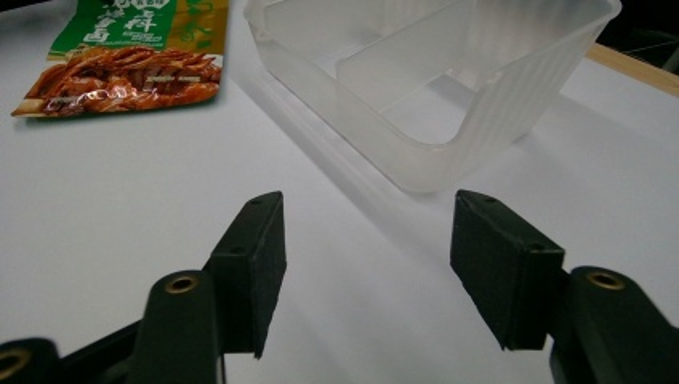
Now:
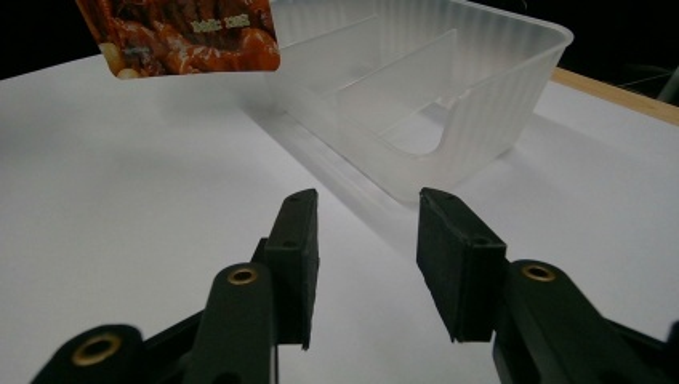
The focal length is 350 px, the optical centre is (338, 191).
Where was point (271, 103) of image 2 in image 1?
[261, 66]
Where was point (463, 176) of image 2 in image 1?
[475, 164]
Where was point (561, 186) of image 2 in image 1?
[580, 178]
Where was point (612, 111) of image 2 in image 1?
[639, 91]
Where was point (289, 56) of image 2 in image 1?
[281, 13]
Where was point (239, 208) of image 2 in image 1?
[224, 193]
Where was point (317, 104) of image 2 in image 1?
[314, 74]
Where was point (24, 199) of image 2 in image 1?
out of view
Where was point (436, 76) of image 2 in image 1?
[449, 43]
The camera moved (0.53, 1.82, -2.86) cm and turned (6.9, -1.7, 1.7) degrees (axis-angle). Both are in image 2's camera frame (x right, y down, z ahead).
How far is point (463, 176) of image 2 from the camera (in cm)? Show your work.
Match in image 1: (475, 164)
Lens distortion: small
With the camera's turn undone = (475, 164) rotated by (-6.9, 1.7, -1.7) degrees = (486, 202)
Shift in y = 202 - 176 = 26 px
Pixels from centre = 202 - 191 = 11 px
Depth = (focal length × move down - pixels from centre × move ahead) / shift = (350 × 1.82 - 11 × (-2.86)) / 26 = (637 - (-31.46)) / 26 = 668.46 / 26 = 25.7 cm
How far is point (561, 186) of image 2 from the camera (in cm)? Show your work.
Match in image 1: (580, 178)
Lens distortion: small
With the camera's turn undone = (580, 178) rotated by (-6.9, 1.7, -1.7) degrees = (596, 213)
Shift in x = 596 - 561 = 35 px
Pixels from centre = 596 - 338 = 258 px
Depth = (focal length × move right - pixels from centre × move ahead) / shift = (350 × 0.53 - 258 × (-2.86)) / 35 = (185.5 - (-737.88)) / 35 = 923.38 / 35 = 26.4 cm
